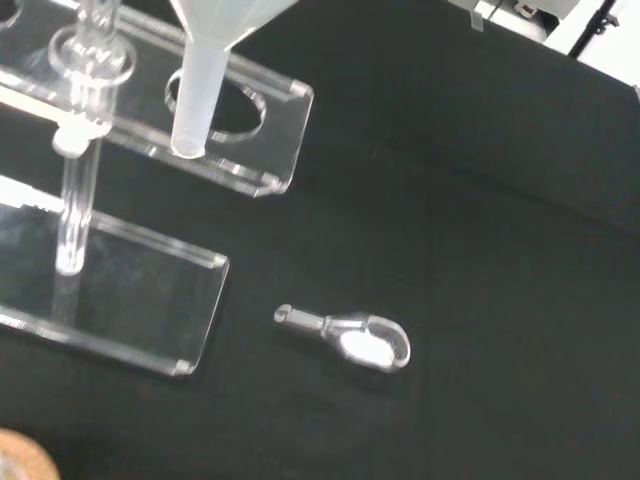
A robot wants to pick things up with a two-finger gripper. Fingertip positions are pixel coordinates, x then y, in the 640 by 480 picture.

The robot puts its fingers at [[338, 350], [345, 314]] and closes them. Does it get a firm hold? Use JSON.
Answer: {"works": true}

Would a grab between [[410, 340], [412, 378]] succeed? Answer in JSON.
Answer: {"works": false, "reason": "slips"}

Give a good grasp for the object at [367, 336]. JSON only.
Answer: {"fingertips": [[338, 357], [344, 309]]}

